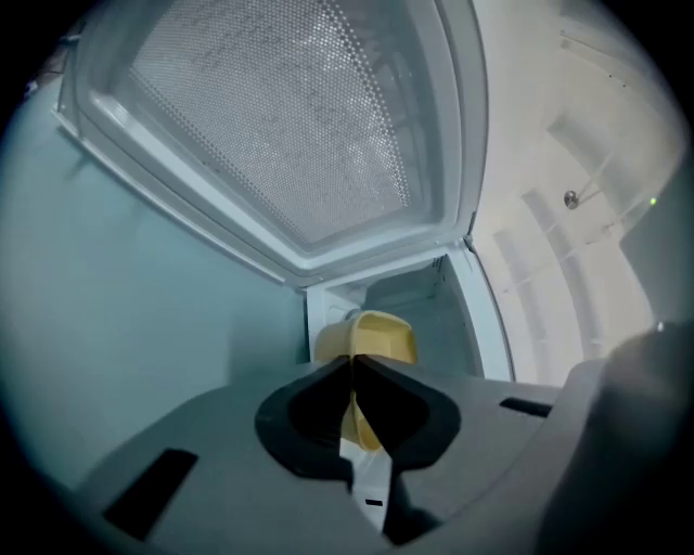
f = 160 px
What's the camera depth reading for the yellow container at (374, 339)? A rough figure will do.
19 cm
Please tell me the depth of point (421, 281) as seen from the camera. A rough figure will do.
31 cm
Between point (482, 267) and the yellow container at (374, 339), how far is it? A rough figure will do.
15 cm
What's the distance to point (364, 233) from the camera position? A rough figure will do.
17 cm
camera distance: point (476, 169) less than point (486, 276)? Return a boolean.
True
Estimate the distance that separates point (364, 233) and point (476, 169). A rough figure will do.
12 cm
